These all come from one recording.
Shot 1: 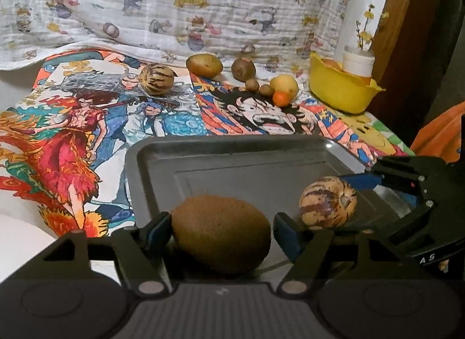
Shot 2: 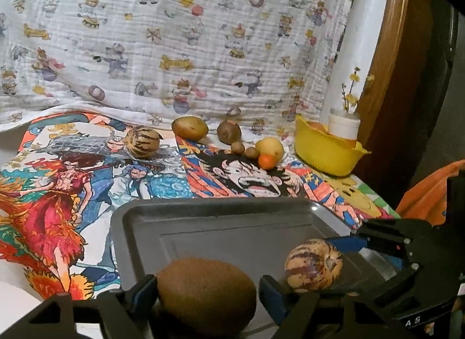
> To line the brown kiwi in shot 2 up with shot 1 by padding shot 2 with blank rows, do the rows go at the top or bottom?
bottom
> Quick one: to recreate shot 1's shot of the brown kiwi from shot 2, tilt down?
yes
